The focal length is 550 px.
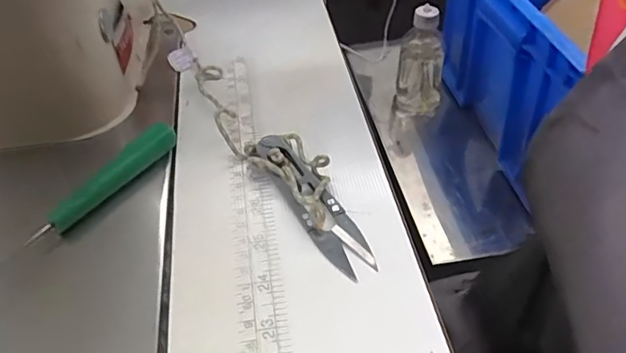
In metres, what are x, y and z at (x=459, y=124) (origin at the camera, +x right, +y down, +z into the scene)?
(0.203, -0.072, 0.761)

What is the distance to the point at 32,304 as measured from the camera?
273mm

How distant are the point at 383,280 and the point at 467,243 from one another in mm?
374

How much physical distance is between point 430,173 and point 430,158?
0.033 m

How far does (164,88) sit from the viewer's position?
38.9 cm

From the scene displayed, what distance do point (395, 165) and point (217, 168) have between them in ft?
1.369

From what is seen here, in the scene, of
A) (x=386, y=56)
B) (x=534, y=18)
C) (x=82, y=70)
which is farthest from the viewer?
(x=386, y=56)

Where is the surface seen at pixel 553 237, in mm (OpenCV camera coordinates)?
(99, 25, 225)

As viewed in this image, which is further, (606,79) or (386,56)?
(386,56)

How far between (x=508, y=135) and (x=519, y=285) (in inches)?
12.36

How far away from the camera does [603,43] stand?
242mm

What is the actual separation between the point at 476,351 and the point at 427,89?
45.1 centimetres

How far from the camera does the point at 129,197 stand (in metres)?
0.301

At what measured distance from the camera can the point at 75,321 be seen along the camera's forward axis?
0.928 ft

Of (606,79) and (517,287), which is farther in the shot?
(517,287)

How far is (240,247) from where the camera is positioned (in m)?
0.274

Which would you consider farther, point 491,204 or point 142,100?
point 491,204

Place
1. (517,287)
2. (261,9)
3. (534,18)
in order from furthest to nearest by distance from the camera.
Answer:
(534,18) → (261,9) → (517,287)

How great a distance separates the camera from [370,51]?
89.3 cm

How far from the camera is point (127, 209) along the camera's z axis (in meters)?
0.301

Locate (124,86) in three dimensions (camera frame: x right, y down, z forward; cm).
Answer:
(-12.6, -6.0, 36.6)

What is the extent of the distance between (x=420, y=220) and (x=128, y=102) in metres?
0.369

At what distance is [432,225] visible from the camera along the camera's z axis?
61.8 centimetres
